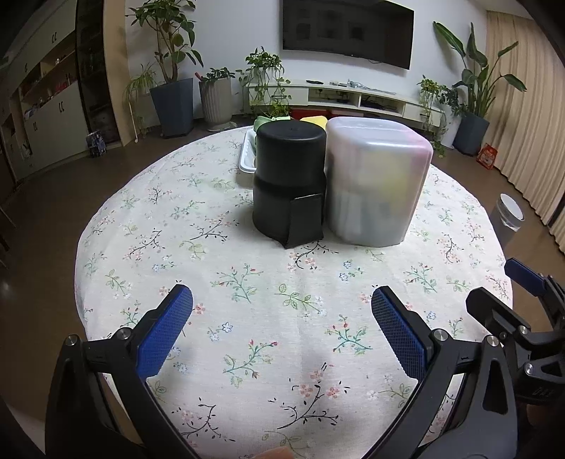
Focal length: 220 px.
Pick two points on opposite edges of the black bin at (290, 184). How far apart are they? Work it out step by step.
True size ≈ 7.3 cm
Opposite edges: (253, 181), (325, 185)
Size in pixels = √((325 - 253)² + (185 - 181)²) = 72 px
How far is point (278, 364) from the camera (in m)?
0.146
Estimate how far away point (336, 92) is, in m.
1.810
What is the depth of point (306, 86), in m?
1.563
